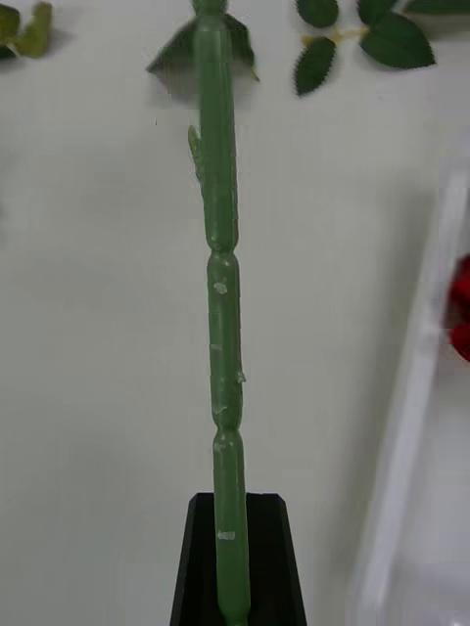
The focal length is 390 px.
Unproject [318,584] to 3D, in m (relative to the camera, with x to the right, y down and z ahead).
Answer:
(0.064, 0.195, 0.275)

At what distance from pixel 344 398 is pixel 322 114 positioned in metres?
0.22

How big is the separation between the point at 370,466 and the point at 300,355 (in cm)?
9.2

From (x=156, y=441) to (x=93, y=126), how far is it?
30.7cm

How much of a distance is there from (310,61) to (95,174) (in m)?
0.22

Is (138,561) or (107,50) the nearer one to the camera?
(138,561)

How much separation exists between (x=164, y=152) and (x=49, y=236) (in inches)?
5.60

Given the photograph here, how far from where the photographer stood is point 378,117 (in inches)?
11.53

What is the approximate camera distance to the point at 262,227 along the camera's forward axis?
1.028 feet

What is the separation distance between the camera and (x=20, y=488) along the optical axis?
36.3 cm

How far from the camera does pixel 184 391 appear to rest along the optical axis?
321 millimetres

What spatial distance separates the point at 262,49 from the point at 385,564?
1.311ft

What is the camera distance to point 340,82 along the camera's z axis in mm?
304

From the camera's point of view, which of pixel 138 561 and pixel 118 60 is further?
pixel 118 60

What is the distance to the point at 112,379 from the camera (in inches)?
13.51

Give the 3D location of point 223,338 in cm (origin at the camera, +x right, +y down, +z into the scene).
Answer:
(-0.1, 0.5, 7.4)

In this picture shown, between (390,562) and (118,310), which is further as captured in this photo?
(118,310)

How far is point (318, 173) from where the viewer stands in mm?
303

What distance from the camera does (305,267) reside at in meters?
0.30

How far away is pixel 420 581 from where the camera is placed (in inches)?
9.81

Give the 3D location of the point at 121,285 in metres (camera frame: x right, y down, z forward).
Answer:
(-0.098, -0.027, 0.350)

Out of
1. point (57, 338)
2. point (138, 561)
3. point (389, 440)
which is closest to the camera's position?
point (389, 440)

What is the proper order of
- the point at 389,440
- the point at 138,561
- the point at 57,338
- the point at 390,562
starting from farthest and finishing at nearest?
the point at 57,338 → the point at 138,561 → the point at 389,440 → the point at 390,562
